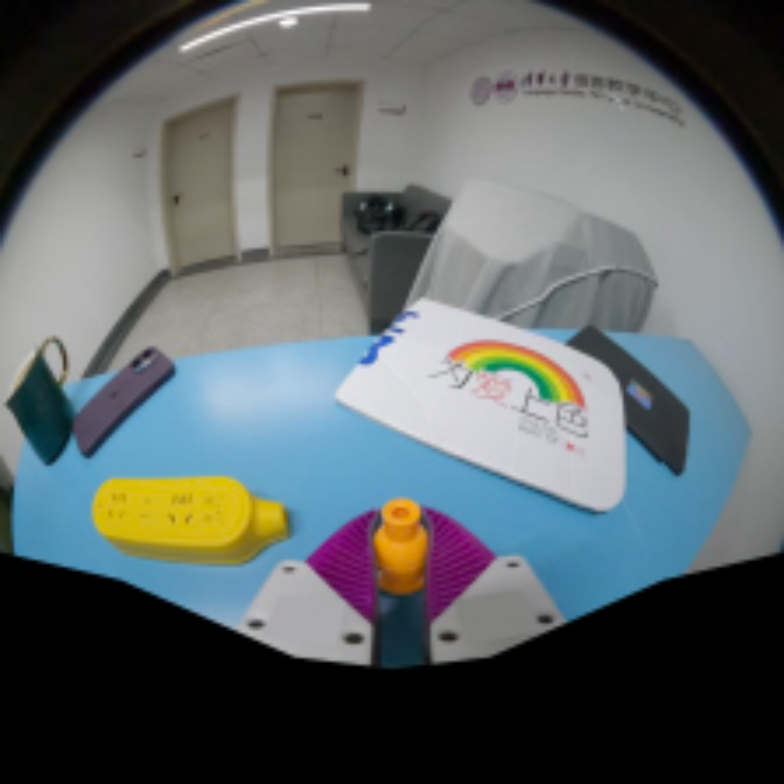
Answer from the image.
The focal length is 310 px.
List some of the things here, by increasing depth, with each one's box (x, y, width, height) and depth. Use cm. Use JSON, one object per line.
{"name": "yellow power strip", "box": [91, 476, 196, 88], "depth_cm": 15.2}
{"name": "white rainbow board", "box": [336, 298, 290, 213], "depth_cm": 27.4}
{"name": "gray fabric cover", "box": [406, 182, 252, 150], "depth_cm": 58.8}
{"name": "gray sofa", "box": [340, 186, 112, 146], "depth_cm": 147.0}
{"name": "black bag", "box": [406, 210, 35, 24], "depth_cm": 183.4}
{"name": "black bag", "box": [357, 196, 49, 38], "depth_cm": 216.1}

